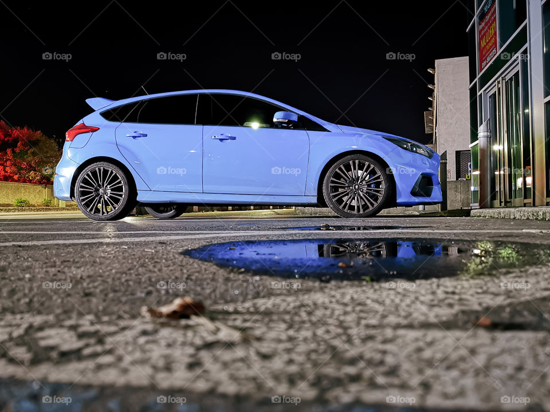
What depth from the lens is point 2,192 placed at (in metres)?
37.8

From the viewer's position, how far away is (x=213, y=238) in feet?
9.53

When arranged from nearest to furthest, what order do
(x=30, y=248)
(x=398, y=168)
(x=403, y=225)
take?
1. (x=30, y=248)
2. (x=403, y=225)
3. (x=398, y=168)

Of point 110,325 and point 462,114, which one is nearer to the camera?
point 110,325

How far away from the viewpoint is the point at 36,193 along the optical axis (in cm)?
4056

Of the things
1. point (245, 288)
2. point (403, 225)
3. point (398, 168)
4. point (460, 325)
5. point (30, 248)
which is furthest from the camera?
point (398, 168)

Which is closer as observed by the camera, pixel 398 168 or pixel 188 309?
pixel 188 309

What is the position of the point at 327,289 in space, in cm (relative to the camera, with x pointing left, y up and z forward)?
(-16, -26, 133)

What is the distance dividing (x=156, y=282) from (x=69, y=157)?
5191 mm

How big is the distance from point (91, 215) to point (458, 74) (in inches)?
1471

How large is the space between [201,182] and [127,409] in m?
5.08

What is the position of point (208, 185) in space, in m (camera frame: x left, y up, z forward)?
(0.87, 0.27, 5.62)

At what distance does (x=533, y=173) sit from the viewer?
410 inches

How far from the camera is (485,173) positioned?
10.2m

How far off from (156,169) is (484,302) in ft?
16.8

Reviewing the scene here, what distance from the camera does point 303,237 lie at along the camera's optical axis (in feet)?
9.87

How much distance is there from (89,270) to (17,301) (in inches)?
18.1

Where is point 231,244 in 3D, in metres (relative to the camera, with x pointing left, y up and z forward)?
(0.26, -0.23, 2.60)

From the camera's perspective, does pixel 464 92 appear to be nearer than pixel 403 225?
No

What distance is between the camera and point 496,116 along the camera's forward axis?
15.1 meters

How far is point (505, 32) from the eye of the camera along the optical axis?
1341 cm

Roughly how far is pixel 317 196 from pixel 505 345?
4893 mm

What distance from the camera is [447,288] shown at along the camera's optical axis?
51.4 inches
